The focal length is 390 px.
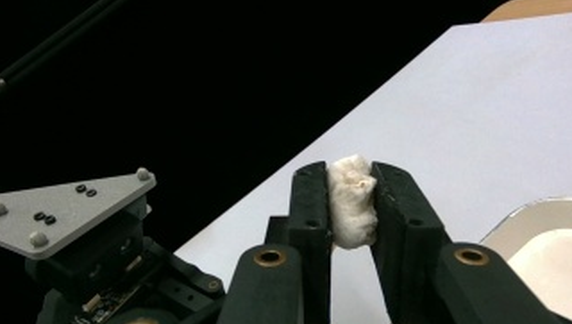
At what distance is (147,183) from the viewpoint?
175 mm

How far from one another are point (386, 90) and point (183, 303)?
40.6 centimetres

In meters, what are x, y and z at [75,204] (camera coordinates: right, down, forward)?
(-0.088, 0.018, 0.169)

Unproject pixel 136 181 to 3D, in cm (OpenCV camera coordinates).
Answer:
(-6.5, 0.9, 17.7)

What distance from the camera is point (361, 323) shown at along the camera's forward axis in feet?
0.78

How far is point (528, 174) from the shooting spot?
0.24 metres

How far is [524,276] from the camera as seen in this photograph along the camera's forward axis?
19.2 centimetres

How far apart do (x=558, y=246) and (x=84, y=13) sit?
99.5cm

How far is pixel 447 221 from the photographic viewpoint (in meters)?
0.26

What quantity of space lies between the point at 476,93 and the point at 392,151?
97 millimetres

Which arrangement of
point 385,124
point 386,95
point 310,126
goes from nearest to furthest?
point 385,124 < point 386,95 < point 310,126

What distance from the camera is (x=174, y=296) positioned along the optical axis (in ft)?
0.66

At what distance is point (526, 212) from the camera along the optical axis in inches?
7.86

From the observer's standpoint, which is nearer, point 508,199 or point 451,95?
point 508,199

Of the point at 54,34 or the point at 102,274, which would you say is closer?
the point at 102,274

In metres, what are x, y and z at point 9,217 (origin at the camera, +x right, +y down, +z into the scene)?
(-0.113, 0.023, 0.167)

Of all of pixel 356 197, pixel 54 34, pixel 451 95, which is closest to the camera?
pixel 356 197

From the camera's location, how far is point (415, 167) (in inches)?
13.12

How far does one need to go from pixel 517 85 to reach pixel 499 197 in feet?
0.47

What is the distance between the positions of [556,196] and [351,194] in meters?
0.19

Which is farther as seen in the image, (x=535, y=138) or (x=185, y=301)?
(x=535, y=138)

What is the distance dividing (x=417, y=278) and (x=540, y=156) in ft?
0.75

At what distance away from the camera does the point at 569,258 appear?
0.601ft
